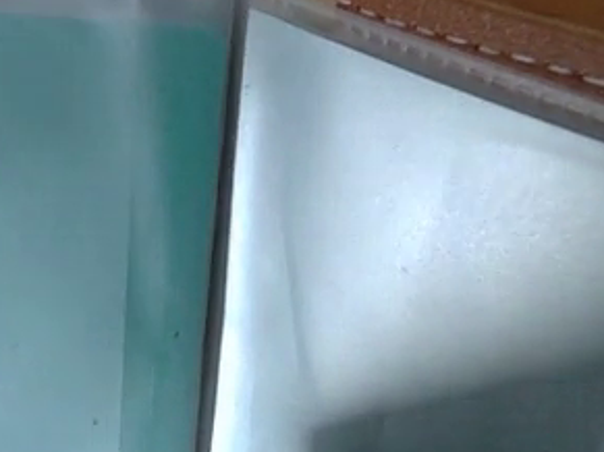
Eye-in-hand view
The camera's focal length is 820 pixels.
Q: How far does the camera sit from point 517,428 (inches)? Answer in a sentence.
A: Point 517,428 lies at roughly 3.0 in from the camera.
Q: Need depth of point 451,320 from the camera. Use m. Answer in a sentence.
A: From where the picture was taken, point 451,320 is about 0.078 m away.
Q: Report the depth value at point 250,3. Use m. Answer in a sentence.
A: The distance between the lens and point 250,3 is 0.085 m.
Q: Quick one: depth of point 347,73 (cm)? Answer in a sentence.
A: In this image, the depth of point 347,73 is roughly 8.0 cm.
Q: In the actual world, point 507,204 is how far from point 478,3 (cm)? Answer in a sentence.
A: The distance from point 507,204 to point 478,3 is 1.8 cm.
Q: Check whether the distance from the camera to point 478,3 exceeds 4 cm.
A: Yes
